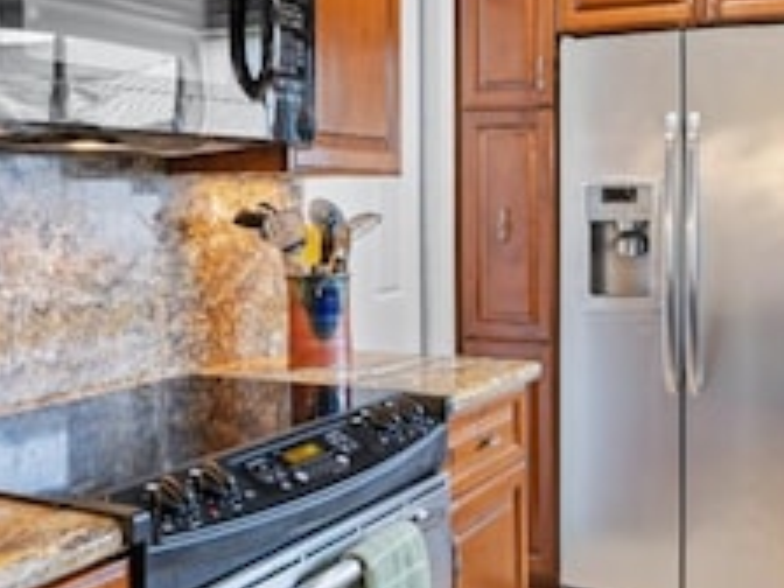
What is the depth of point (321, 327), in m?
2.29
